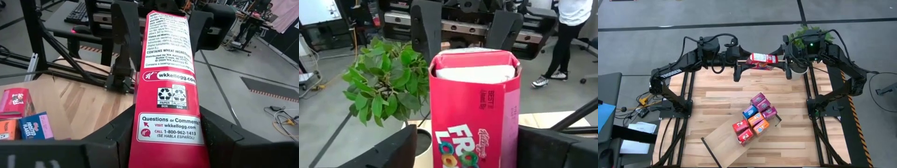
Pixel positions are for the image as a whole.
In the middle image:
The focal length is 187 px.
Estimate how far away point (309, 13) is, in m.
3.69
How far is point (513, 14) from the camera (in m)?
0.19
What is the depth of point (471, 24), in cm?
21.5
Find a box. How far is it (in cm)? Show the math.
Pixel: (475, 138)
Edge pixels: (431, 124), (518, 124)
Size in the image = 518 - 431 = 87 px
True size ~ 3.9 cm
Depth = focal length * true size / size in the image = 187 * 3.9 / 87 = 8.4 cm
